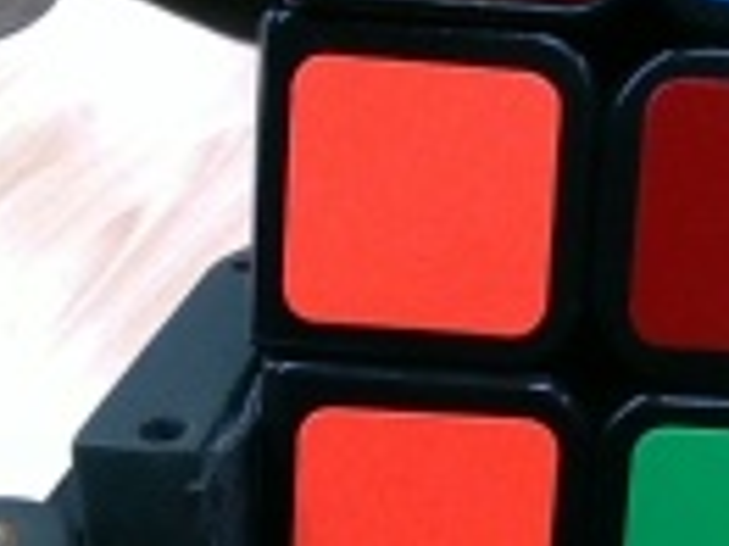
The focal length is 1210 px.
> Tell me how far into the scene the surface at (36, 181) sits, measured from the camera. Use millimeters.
The surface at (36, 181) sits about 399 millimeters away.
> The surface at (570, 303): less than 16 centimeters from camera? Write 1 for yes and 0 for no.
1
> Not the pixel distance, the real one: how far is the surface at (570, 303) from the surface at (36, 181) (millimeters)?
342 millimeters
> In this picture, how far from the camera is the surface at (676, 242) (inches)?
It's about 3.0 inches away.
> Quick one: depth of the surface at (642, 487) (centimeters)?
About 7.7 centimeters from the camera.
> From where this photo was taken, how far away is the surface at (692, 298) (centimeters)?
7.6 centimeters.
